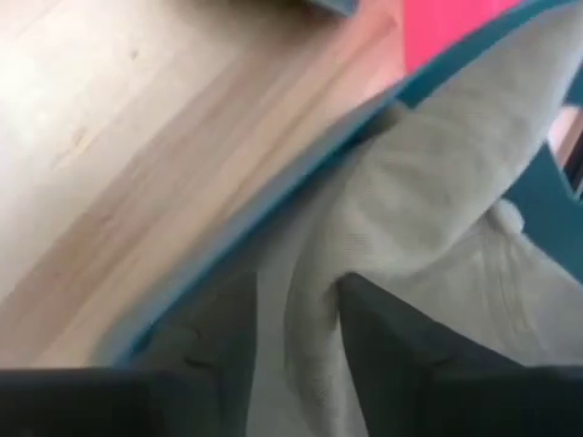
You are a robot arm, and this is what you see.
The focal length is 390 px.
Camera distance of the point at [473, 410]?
About 5.2 cm.
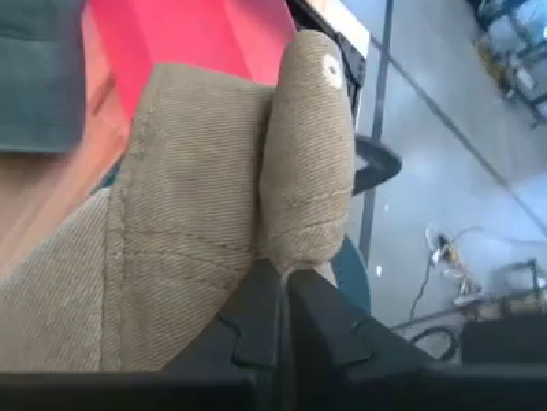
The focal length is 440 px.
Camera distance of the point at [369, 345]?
About 6.7 cm.
